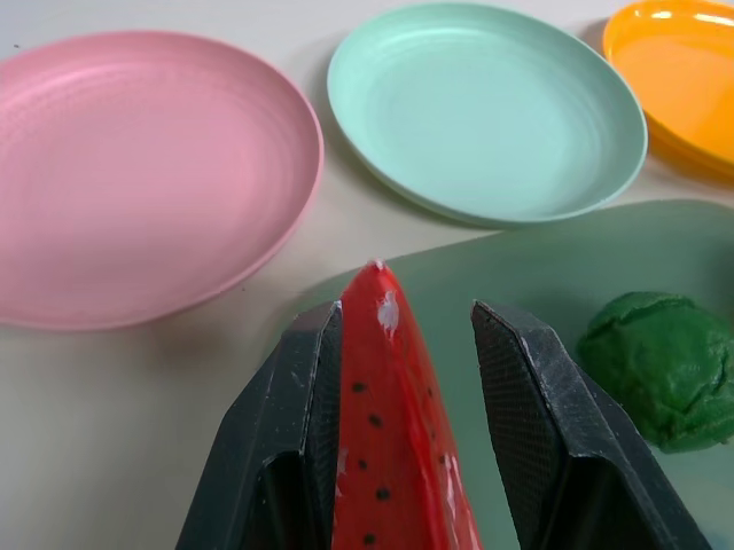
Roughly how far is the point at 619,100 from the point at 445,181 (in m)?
0.138

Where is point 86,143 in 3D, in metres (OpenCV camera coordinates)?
(-0.154, -0.073, 0.246)

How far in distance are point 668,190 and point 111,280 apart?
31.6cm

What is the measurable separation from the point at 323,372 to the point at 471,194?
0.655 feet

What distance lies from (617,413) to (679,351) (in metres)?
0.125

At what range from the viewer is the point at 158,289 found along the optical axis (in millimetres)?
203

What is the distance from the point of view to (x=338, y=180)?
0.826 ft

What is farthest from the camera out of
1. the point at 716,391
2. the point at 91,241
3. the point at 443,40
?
the point at 443,40

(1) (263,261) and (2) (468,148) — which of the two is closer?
(1) (263,261)

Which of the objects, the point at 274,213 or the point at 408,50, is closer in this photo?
the point at 274,213

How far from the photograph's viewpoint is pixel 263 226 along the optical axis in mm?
228

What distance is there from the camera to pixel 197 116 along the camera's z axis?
26.6 centimetres

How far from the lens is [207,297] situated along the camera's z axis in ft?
0.620

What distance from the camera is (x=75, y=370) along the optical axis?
182mm

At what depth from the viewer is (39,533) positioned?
152mm

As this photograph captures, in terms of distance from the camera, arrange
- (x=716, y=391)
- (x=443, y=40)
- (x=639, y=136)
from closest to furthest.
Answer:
(x=716, y=391) < (x=639, y=136) < (x=443, y=40)

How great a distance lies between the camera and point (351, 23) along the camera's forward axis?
1.081 feet

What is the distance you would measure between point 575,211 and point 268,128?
0.576 ft

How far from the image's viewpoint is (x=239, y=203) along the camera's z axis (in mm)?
235

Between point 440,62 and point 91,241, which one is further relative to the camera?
point 440,62

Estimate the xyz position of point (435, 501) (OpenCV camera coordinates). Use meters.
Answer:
(0.016, 0.053, 0.107)

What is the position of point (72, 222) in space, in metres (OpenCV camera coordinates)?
(-0.144, -0.026, 0.219)

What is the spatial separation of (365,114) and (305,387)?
0.244m
